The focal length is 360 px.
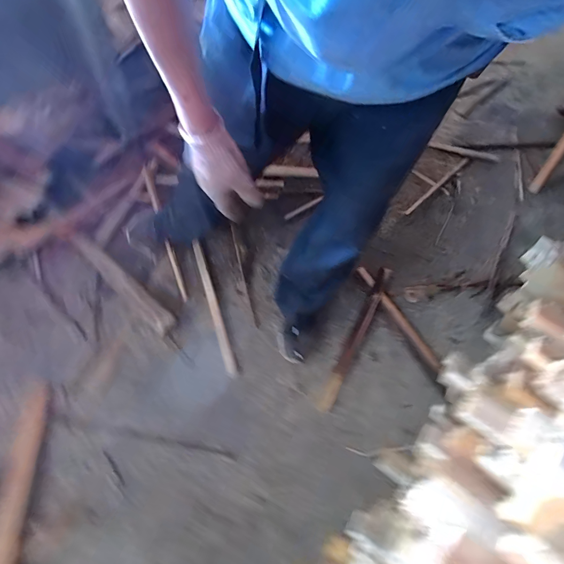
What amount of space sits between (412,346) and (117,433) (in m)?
0.86

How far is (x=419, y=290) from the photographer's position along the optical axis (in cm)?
118.5

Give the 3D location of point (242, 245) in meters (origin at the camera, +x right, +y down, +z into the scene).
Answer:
(-0.135, -0.126, 1.234)

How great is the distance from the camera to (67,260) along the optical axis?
110.6 cm

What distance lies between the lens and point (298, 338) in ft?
3.38

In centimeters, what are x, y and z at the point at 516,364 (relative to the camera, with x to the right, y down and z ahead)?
(40.0, 14.1, 61.1)

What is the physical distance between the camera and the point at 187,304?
3.588ft

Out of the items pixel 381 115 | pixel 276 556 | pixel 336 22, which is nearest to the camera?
pixel 336 22

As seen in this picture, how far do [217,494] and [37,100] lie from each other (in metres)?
1.51

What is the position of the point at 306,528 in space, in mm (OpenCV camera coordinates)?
(55, 559, 811)

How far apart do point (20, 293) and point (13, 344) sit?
14.9 centimetres

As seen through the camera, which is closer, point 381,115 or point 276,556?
point 381,115

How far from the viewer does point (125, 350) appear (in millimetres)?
1003

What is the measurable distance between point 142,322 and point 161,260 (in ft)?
0.74

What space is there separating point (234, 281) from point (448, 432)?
0.75m

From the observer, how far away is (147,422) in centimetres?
92.2

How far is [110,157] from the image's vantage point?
4.250ft

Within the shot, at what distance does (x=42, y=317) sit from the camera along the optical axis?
3.364ft

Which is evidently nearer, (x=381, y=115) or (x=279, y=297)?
(x=381, y=115)

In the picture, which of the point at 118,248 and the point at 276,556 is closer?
the point at 276,556

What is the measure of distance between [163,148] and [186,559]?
4.162 feet

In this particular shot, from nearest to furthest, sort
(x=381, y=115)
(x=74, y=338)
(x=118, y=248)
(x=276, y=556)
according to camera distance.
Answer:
(x=381, y=115) < (x=276, y=556) < (x=74, y=338) < (x=118, y=248)

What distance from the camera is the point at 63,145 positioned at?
124.2cm
